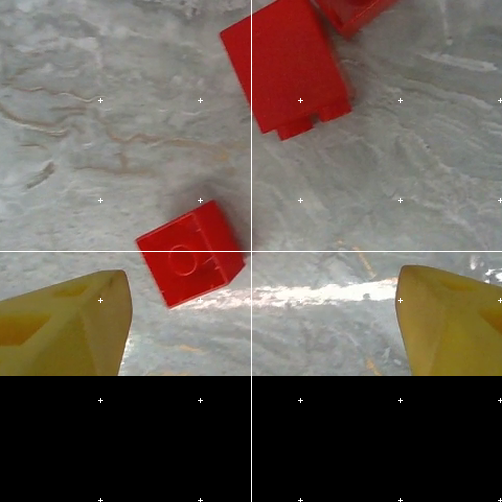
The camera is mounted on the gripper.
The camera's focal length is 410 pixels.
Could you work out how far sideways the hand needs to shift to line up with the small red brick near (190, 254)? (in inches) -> 1.1 inches left.
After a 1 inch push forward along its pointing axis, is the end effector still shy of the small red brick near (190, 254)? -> Yep.
